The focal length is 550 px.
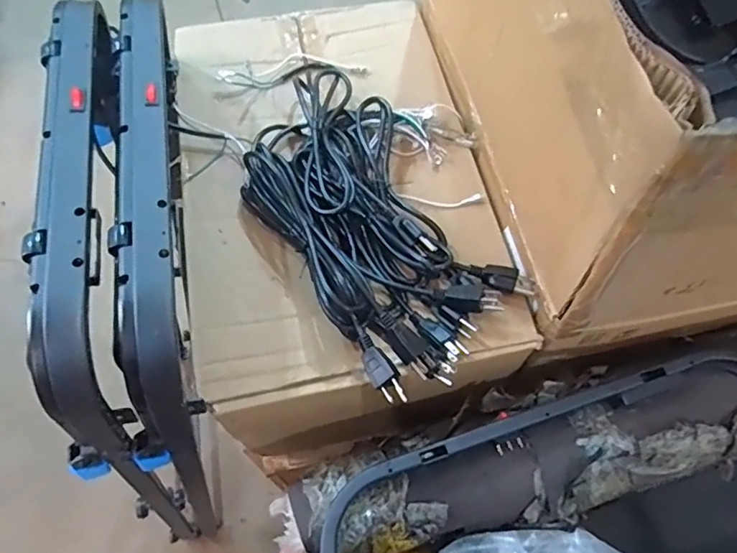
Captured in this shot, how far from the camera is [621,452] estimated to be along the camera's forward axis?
55.5cm

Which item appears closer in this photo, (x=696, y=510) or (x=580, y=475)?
(x=580, y=475)

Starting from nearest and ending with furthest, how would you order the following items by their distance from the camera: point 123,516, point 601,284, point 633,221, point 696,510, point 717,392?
point 633,221, point 601,284, point 717,392, point 696,510, point 123,516

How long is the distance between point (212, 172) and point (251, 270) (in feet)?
0.464

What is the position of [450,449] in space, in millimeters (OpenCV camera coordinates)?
(77, 163, 520)

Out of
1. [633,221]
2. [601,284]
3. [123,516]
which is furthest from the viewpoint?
[123,516]

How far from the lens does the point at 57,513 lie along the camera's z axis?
4.496 feet

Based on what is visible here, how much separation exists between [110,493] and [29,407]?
12.11 inches

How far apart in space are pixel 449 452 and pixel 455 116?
39.6 centimetres

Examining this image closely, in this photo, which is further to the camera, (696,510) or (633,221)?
(696,510)

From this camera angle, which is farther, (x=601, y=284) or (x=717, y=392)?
(x=717, y=392)

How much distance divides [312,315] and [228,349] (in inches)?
3.66

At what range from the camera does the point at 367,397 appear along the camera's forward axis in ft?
1.893

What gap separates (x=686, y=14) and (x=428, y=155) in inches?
11.34

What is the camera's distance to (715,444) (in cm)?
55.5

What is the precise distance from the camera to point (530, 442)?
1.816ft

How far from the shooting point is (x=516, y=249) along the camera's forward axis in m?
0.589

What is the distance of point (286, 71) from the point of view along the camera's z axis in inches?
28.82

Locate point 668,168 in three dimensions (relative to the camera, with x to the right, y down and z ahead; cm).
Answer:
(17.9, -6.5, 32.9)

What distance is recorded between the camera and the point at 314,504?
53.2 cm

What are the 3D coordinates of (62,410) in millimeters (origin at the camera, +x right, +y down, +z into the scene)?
(-245, 107, 441)

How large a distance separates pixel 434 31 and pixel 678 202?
0.471 m

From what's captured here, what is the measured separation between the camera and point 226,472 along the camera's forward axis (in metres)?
1.373
